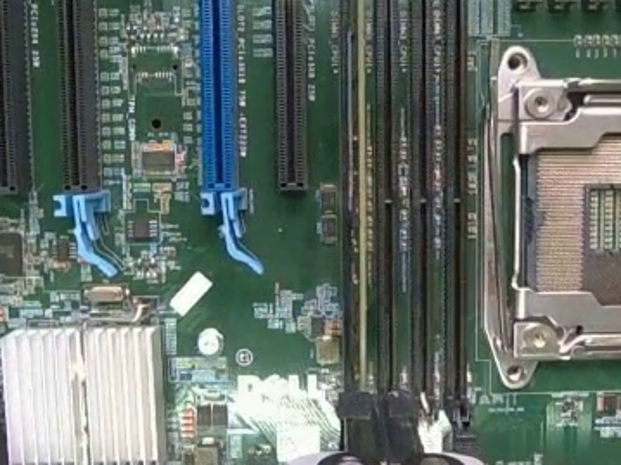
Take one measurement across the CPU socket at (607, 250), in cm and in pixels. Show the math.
True span ~ 8.3 cm
Opposite edges: (607, 80), (607, 358)
Span in pixels = 358 - 80 = 278 px
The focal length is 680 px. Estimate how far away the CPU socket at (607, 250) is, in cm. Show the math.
Distance from the camera = focal length * true span / span in pixels = 680 * 8.3 / 278 = 20.3 cm
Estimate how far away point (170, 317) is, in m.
0.206
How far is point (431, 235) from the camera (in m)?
0.203
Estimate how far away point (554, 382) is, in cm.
21.1
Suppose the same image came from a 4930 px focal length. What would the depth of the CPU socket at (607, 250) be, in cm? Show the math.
Distance from the camera = focal length * true span / span in pixels = 4930 * 8.3 / 278 = 147.2 cm
